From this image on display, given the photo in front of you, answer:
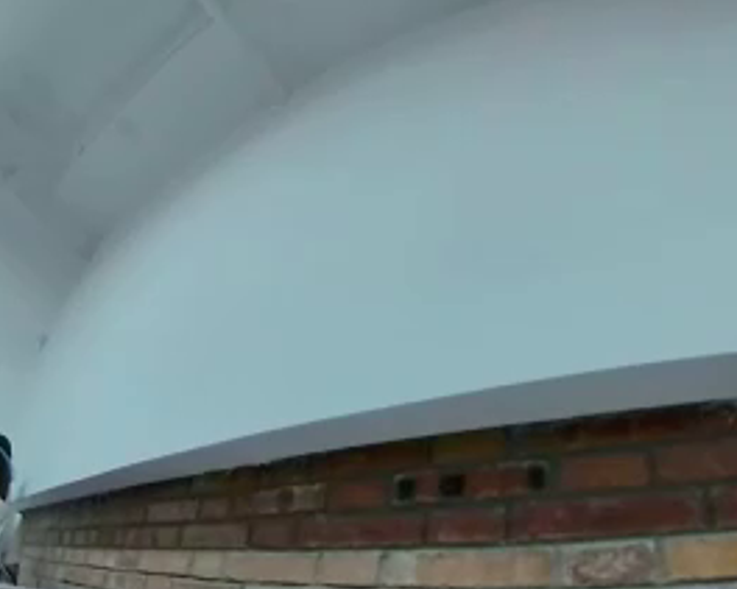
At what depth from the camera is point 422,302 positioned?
0.560 metres

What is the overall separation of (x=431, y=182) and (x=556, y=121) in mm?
234

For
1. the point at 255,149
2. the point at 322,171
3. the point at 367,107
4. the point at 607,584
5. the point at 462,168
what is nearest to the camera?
the point at 607,584

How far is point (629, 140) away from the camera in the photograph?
575 millimetres

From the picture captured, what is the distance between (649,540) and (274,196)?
1.076 meters

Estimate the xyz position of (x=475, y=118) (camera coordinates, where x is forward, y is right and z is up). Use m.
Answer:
(0.845, 0.190, 0.350)

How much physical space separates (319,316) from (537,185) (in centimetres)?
37.0

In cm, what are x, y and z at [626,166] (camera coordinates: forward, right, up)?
(53.9, 33.4, 20.0)

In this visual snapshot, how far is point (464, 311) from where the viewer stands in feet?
1.666

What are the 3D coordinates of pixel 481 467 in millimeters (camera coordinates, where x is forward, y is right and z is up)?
(502, 142, -219)

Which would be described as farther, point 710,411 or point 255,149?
point 255,149

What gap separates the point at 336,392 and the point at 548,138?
1.696ft

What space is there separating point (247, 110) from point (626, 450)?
203.2 cm

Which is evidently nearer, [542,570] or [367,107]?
[542,570]

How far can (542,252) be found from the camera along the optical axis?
506 millimetres

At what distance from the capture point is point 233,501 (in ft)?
2.450

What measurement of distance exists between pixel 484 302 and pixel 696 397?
0.266m

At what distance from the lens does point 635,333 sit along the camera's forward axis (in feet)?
1.194

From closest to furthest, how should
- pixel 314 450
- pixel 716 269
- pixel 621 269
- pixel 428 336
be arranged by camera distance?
1. pixel 716 269
2. pixel 621 269
3. pixel 428 336
4. pixel 314 450

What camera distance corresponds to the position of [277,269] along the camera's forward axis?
0.860 metres

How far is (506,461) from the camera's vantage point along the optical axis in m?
0.487

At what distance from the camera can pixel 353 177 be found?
3.083 feet

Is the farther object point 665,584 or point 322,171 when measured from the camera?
point 322,171
